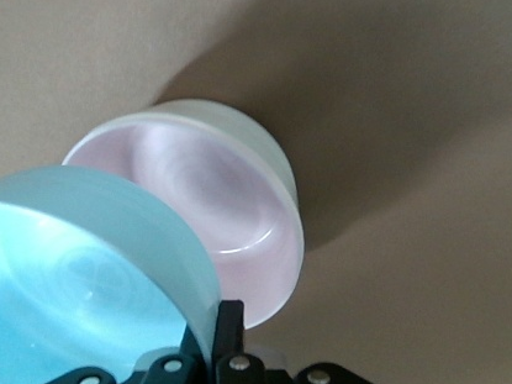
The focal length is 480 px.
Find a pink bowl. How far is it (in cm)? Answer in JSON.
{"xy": [217, 208], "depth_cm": 24.6}
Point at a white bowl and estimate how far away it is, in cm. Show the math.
Location: (270, 148)
Edges: (129, 115), (300, 268)
Size in the image = sqrt((300 - 129)^2 + (268 - 115)^2) = 229 px
True size: about 10.4 cm
Distance from the camera = focal length * true size / size in the image = 480 * 10.4 / 229 = 21.8 cm
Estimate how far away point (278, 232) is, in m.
0.239
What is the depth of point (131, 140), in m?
0.237
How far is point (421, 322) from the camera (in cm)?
27.3
